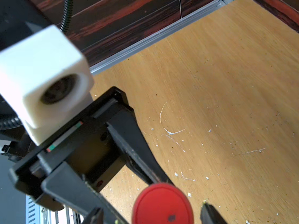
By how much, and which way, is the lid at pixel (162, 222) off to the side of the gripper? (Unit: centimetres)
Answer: 0.7 centimeters to the right
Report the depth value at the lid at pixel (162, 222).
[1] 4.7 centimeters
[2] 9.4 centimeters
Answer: 2
